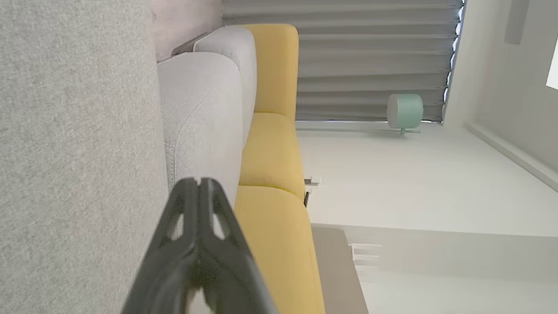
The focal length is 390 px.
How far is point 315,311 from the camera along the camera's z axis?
45.07 inches

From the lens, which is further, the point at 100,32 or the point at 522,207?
the point at 522,207

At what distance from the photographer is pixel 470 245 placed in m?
2.171

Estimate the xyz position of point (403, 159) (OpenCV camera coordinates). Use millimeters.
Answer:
(875, 17, 3046)

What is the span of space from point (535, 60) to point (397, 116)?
98.7 cm

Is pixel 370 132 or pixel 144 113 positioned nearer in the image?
pixel 144 113

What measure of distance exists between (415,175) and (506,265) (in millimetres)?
776

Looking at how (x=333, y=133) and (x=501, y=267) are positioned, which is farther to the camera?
(x=333, y=133)

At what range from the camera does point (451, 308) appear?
1.989 m

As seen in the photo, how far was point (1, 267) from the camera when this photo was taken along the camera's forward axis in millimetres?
131

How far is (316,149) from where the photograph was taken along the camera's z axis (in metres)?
3.180

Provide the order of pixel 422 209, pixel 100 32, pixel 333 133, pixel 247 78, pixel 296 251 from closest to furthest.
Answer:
pixel 100 32
pixel 296 251
pixel 247 78
pixel 422 209
pixel 333 133

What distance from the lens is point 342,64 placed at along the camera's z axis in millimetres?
3717

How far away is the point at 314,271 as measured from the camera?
133.7 cm

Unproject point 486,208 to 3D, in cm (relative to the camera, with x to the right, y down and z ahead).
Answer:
(113.6, 28.7, 241.6)

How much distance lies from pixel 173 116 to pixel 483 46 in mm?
3656

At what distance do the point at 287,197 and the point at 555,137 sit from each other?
2.162m

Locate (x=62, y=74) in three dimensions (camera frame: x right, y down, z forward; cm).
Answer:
(-10.4, -4.1, 17.1)

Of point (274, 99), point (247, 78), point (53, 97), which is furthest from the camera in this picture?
point (274, 99)

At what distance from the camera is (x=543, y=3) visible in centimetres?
307.9

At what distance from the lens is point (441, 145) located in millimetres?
3396

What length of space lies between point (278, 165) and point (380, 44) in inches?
84.32

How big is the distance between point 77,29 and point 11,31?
56 millimetres
